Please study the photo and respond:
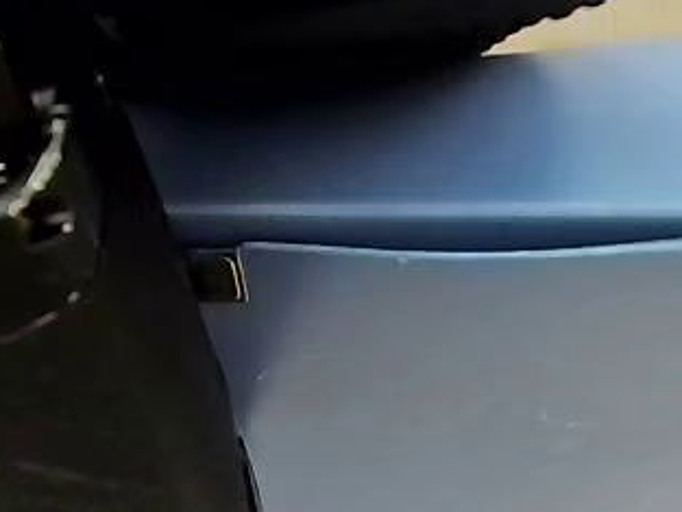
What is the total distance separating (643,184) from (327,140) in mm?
44

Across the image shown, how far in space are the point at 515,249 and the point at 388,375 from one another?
0.029 meters

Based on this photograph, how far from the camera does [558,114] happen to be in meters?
0.108

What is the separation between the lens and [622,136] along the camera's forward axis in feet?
0.348

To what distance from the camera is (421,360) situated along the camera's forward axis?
4.38 inches

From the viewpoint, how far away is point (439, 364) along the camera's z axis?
112 mm

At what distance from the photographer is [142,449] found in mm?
70

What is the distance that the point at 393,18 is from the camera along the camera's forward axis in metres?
0.068

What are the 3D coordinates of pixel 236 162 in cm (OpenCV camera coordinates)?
(-1.5, -1.3, 9.3)

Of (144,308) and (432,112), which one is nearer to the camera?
(144,308)

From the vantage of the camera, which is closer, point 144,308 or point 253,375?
point 144,308

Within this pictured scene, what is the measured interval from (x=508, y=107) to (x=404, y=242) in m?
0.028

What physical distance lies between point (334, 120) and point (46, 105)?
0.050m

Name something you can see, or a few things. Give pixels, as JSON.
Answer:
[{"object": "flat blue rigid-looking folder", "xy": [517, 456]}]

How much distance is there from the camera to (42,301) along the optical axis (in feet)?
0.190

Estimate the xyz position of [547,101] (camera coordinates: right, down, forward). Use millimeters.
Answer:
(31, -24, 110)

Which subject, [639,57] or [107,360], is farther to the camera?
[639,57]

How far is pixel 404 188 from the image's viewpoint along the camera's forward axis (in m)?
0.097
